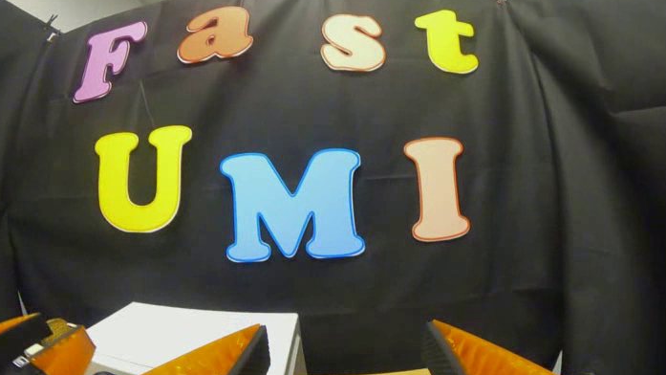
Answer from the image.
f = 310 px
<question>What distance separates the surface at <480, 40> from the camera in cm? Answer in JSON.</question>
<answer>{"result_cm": 83.7}</answer>
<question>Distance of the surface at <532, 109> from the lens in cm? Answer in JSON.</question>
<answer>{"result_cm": 74.9}</answer>
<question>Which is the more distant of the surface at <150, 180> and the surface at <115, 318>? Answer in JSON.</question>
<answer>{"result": "surface at <150, 180>"}</answer>
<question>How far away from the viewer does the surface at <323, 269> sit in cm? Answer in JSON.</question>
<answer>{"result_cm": 75.3}</answer>
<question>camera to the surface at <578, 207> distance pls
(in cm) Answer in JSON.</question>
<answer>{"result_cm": 56.6}</answer>
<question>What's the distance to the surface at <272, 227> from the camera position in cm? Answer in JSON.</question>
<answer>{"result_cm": 75.0}</answer>
